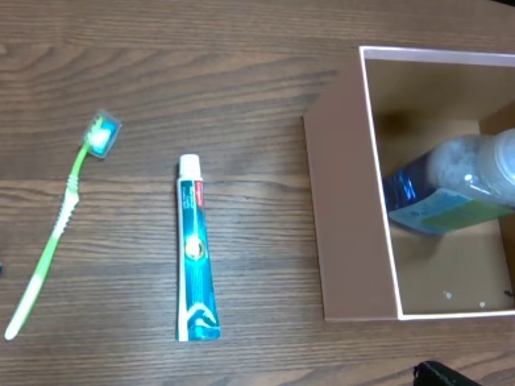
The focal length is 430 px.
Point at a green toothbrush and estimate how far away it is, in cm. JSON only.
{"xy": [102, 132], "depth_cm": 34.4}
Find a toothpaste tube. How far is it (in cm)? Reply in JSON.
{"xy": [198, 323], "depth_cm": 32.2}
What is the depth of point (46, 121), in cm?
35.0
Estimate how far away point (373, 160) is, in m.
0.28
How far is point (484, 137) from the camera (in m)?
0.28
